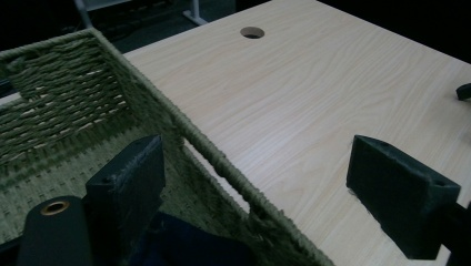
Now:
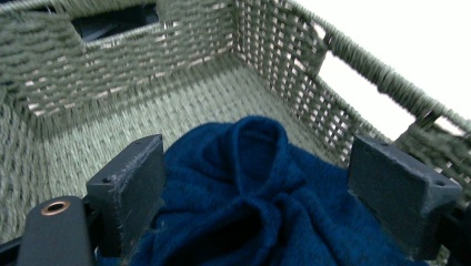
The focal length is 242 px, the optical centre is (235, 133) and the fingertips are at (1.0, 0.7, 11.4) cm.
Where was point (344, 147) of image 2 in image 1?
[223, 214]
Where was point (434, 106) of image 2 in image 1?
[255, 196]
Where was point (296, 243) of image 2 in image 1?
out of view
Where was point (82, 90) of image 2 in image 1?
out of view
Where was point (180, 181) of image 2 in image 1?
out of view
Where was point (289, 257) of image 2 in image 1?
out of view
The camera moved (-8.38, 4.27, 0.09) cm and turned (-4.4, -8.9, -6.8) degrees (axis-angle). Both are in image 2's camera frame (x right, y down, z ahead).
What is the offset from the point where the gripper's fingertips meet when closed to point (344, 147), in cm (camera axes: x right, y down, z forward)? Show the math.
In image 1: (223, 214)
Lens distortion: small
Without the rotation = (223, 214) rotated by (4.4, 8.9, 6.8) degrees = (252, 194)
Parallax in x = 252 - 344 = -92 px
Pixels from centre = 252 - 235 = 17 px
Depth = (focal length * move right - pixels from centre * move ahead) / parallax = (242 * (-8.38) - 17 * 0.09) / (-92) = (-2027.96 - 1.53) / (-92) = -2029.49 / (-92) = 22.1 cm
Right of the camera = (x - centre x) * depth / focal length = (344 - 235) * 22.1 / 242 = 10.0 cm
Down from the camera = (y - centre y) * depth / focal length = (147 - 133) * 22.1 / 242 = 1.3 cm
Offset = (right, down, depth) - fingertips = (10.0, 1.3, 22.1) - (1.0, 0.7, 11.4) = (9.0, 0.6, 10.7) cm
Would closing now pinch that exact spot? no
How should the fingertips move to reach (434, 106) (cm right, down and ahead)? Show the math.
In image 1: (255, 196)
Lens distortion: small
Without the rotation = (255, 196) rotated by (4.4, 8.9, 6.8) degrees = (286, 182)
Parallax in x = 286 - 434 = -148 px
Pixels from centre = 286 - 235 = 51 px
Depth = (focal length * move right - pixels from centre * move ahead) / parallax = (242 * (-8.38) - 51 * 0.09) / (-148) = (-2027.96 - 4.59) / (-148) = -2032.55 / (-148) = 13.7 cm
Right of the camera = (x - centre x) * depth / focal length = (434 - 235) * 13.7 / 242 = 11.3 cm
Down from the camera = (y - centre y) * depth / focal length = (106 - 133) * 13.7 / 242 = -1.5 cm
Offset = (right, down, depth) - fingertips = (11.3, -1.5, 13.7) - (1.0, 0.7, 11.4) = (10.3, -2.2, 2.3) cm
Would closing now pinch that exact spot? no
